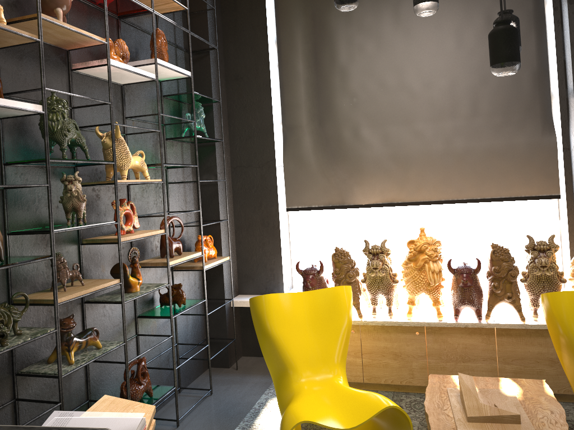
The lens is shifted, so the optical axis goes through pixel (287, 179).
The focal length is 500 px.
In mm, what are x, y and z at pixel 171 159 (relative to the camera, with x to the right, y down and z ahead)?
(-906, -152, 3901)

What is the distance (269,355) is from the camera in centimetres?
294

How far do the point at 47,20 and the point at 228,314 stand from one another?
2804 millimetres

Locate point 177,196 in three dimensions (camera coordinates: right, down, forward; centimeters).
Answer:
(-87, 14, 395)

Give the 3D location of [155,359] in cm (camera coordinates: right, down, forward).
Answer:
(-93, 128, 351)

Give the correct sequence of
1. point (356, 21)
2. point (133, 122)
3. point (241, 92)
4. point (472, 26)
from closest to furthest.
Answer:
point (133, 122) < point (472, 26) < point (356, 21) < point (241, 92)

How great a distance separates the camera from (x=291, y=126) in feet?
14.3

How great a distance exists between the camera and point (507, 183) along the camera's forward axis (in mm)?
3860

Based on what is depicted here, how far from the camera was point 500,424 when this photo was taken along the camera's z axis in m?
2.39

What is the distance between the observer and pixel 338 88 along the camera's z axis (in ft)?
13.8

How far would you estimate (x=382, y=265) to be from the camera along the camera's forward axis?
11.5 feet

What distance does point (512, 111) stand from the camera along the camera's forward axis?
3.85m

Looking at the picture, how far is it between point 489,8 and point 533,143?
3.64ft

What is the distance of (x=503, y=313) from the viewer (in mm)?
3515

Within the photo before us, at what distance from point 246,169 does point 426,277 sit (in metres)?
1.88

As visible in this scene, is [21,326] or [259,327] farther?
[259,327]

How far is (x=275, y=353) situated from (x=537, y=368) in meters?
1.76

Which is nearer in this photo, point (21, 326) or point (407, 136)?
point (21, 326)

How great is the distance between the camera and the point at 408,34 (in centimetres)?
407

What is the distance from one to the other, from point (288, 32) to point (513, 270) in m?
2.65

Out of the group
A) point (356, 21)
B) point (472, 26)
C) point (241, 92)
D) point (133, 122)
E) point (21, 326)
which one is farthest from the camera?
point (241, 92)

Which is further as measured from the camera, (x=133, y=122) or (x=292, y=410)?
(x=133, y=122)

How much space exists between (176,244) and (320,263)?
1.04 m
